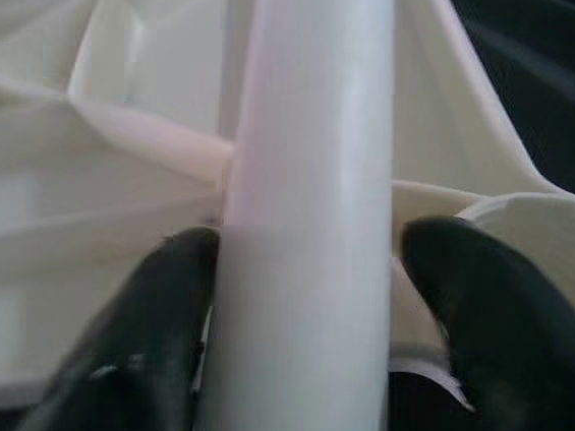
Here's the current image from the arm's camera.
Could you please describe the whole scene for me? A smooth white cylindrical piece runs down the middle of this close-up, with a dark, blurry gripper finger on each side of it. Behind it is an off-white structure with raised walls forming compartments, and a curved, rounded edge on the right. The background in the upper right corner is dark.
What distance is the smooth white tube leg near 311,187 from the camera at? 3.2 inches.
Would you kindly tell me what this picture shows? It shows a close-up of a smooth white tube-like piece between two dark gripper fingers, in front of an off-white structure with compartment-like walls.
